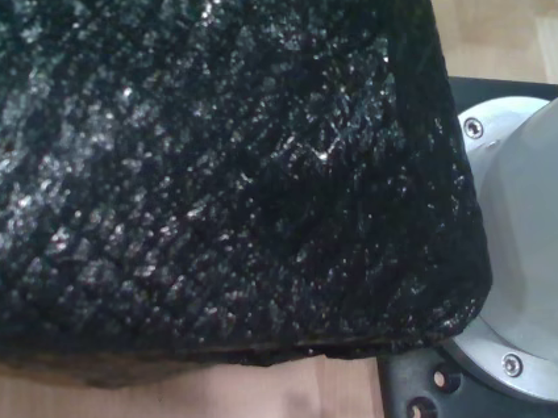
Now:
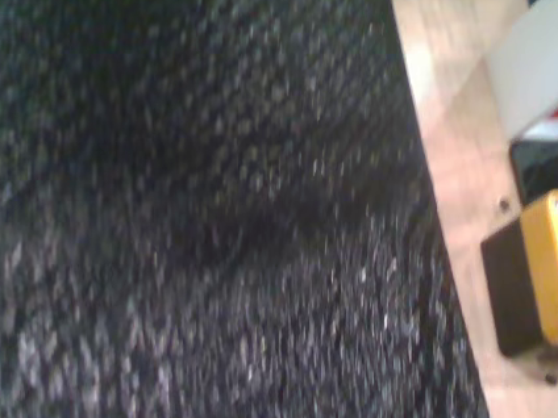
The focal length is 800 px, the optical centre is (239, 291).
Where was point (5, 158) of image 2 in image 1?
out of view
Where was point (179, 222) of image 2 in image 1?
out of view
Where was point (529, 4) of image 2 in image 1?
out of view
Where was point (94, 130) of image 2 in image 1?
out of view
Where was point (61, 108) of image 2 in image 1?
out of view
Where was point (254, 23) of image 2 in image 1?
out of view
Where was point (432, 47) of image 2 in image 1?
out of view
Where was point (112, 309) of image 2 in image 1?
out of view
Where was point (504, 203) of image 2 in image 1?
out of view
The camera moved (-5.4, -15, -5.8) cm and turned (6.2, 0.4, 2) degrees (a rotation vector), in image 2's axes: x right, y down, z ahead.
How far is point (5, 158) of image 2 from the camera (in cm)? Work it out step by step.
Match in image 1: out of view, so can't triangulate
Estimated depth ≈ 28.4 cm
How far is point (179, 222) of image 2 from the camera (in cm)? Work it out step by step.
Match in image 1: out of view, so can't triangulate
Estimated depth ≈ 30.0 cm
